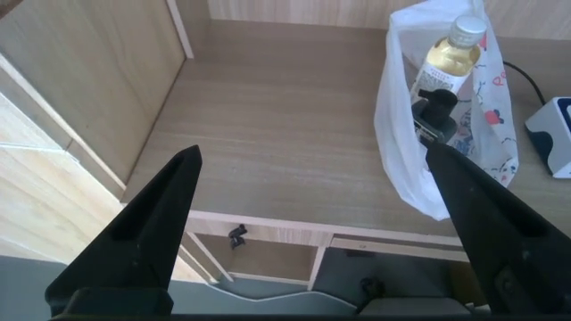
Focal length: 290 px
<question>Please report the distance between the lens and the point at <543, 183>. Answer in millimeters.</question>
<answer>450 mm</answer>
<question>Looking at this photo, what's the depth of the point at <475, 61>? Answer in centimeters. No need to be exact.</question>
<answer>39 cm</answer>
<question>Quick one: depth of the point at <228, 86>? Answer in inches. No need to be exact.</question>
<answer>22 in</answer>
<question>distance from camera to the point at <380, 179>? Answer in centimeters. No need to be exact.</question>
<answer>45 cm</answer>
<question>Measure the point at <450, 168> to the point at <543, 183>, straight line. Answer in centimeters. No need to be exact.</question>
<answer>47 cm</answer>
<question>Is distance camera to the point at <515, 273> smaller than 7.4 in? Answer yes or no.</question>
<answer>Yes</answer>
